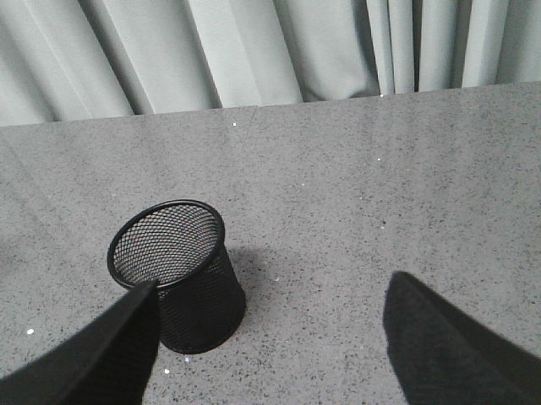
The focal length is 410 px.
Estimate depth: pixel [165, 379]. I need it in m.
About 0.333 metres

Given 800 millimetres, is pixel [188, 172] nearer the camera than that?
Yes

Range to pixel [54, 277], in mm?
About 441 millimetres

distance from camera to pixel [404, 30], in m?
About 0.558 metres

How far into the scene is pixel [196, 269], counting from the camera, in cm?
About 28.4 centimetres

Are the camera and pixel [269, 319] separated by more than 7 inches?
Yes

